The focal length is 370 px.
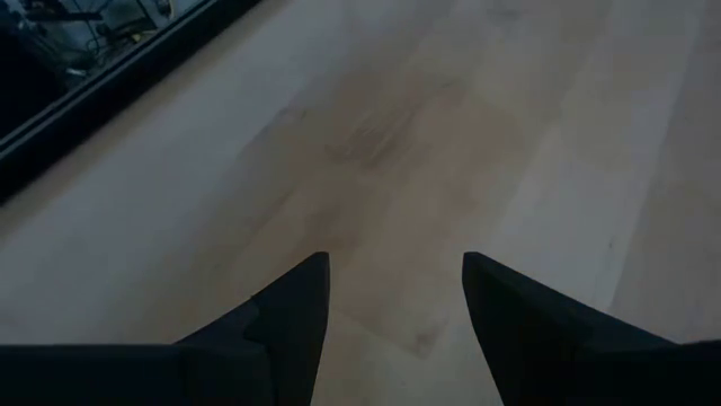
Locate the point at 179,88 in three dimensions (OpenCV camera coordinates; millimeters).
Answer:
(-131, -84, 258)

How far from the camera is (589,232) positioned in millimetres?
147

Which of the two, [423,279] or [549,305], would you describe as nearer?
[549,305]

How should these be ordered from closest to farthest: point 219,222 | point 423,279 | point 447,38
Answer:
point 423,279 < point 219,222 < point 447,38

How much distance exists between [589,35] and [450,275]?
179mm

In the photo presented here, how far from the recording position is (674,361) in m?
0.041

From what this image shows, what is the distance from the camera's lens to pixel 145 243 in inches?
7.17

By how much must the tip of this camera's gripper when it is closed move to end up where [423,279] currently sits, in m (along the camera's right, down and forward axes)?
(0.014, 0.010, 0.039)

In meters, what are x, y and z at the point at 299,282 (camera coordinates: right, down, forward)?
(-0.015, 0.017, 0.083)

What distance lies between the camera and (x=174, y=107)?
0.804ft

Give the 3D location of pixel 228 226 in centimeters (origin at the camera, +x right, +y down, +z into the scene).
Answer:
(-6.7, 1.0, 18.0)

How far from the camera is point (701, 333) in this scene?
0.121m

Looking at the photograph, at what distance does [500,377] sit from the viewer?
0.083 meters

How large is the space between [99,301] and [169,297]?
1.40 inches

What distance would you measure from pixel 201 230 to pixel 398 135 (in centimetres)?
11.2

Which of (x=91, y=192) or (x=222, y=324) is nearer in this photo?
(x=222, y=324)

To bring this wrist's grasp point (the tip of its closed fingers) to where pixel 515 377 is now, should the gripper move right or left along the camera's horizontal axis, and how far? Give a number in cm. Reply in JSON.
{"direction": "right", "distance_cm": 2.2}

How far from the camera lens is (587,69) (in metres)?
0.201

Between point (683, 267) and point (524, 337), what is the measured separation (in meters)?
0.106

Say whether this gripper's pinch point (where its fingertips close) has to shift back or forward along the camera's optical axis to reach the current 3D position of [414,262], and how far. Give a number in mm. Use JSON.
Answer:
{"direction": "forward", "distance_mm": 43}

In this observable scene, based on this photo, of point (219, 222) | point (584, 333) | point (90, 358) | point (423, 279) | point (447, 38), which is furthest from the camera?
point (447, 38)

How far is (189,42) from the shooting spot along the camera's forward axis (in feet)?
0.908

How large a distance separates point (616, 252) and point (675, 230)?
0.084 ft

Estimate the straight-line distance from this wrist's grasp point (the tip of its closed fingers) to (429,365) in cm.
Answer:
4.5

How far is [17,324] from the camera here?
16.8 cm

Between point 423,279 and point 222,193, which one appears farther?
point 222,193

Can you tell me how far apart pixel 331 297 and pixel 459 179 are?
0.263ft
